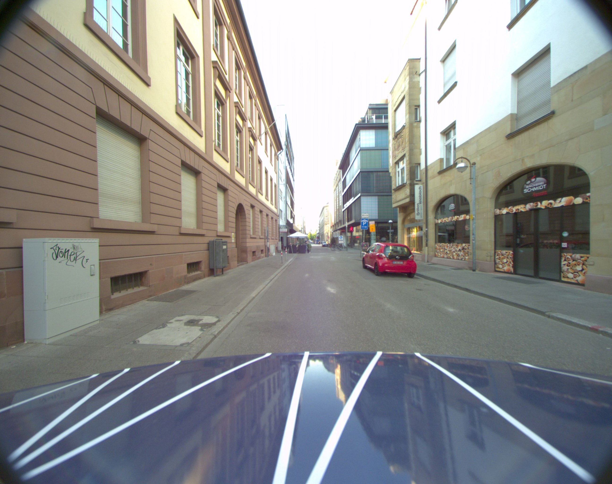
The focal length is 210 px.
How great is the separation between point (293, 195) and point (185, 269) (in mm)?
44154

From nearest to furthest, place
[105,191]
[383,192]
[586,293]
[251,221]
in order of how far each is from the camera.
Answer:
[105,191], [586,293], [251,221], [383,192]

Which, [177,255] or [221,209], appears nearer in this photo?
[177,255]

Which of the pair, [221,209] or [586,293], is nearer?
[586,293]

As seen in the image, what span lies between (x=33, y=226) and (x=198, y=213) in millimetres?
4948

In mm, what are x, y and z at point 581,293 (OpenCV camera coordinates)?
(7365, 1310, 5769)

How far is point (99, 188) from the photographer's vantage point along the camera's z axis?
4.46 metres

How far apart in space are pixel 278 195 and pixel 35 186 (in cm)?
2601

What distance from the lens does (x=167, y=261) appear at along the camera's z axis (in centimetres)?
614

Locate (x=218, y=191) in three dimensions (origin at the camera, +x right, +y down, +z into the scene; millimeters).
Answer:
(-4208, -2493, 10157)

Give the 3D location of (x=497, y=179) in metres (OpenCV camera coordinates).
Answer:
(7.24, -2.47, 8.19)

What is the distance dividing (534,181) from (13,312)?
14.2m

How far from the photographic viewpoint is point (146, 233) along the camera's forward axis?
5.34m

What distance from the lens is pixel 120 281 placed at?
15.1 ft

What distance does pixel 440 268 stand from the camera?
1151 centimetres

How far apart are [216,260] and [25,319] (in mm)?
5574

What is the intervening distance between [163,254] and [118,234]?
155cm

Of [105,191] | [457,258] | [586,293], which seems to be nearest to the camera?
[105,191]

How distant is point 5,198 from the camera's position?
2910 millimetres

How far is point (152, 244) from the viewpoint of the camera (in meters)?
5.61

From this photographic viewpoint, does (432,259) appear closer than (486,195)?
No

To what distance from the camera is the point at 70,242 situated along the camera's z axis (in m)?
3.70

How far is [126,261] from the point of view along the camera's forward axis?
15.7 feet
